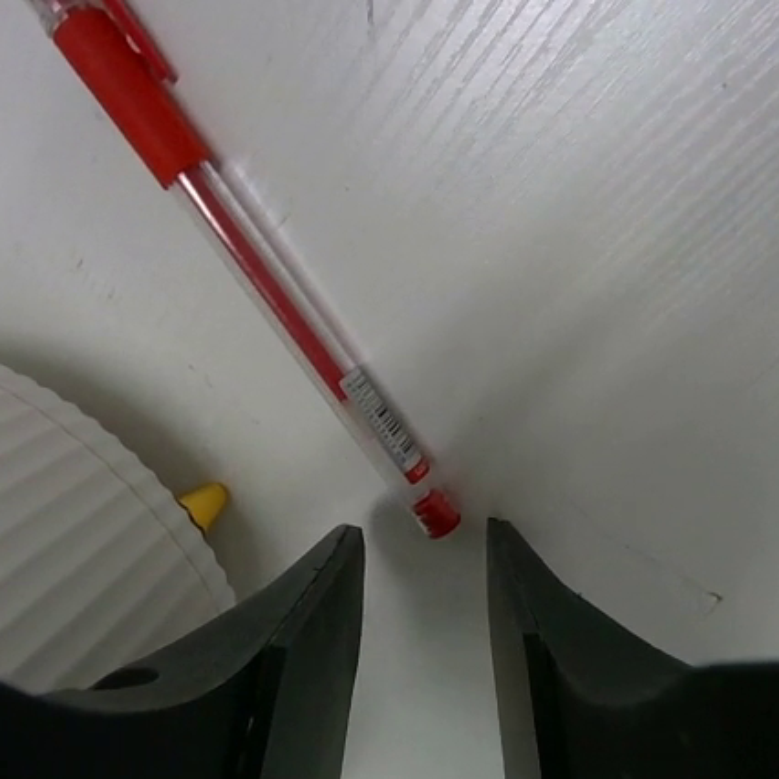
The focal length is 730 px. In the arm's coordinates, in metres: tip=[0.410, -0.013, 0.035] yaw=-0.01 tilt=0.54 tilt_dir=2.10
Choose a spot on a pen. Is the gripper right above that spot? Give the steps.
Pen: pixel (114, 55)
Where the gripper would land: (430, 528)
Offset right in the picture ≈ -0.052 m
Offset up in the picture ≈ 0.090 m
Picture right, in the arm's axes = (cos(yaw), sin(yaw)) = (cos(-0.01), sin(-0.01)) = (1.000, -0.010)
Picture up, in the arm's axes = (-sin(yaw), cos(yaw)) = (0.010, 1.000)
Move = offset right * picture right + offset up * picture up = -0.052 * (1.000, -0.010) + 0.090 * (0.010, 1.000) = (-0.051, 0.091) m
New position = tip + move = (0.410, -0.013) + (-0.051, 0.091) = (0.359, 0.078) m
Length of the move = sqrt((-0.051)^2 + 0.091^2) = 0.104 m
Lined up (within 0.02 m)? 0.104 >= 0.02, so no
